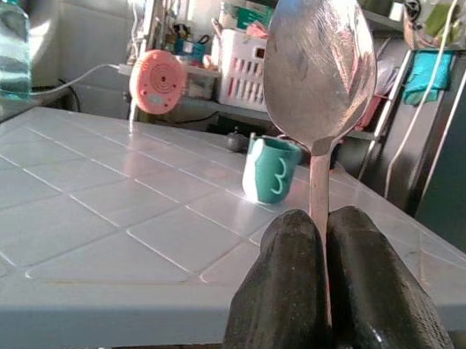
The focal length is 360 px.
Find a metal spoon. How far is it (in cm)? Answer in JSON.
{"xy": [319, 64], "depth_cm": 12.1}
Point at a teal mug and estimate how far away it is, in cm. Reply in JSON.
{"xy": [273, 159], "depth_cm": 53.5}
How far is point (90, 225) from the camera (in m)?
0.382
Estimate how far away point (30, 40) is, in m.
0.904
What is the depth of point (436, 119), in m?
0.996
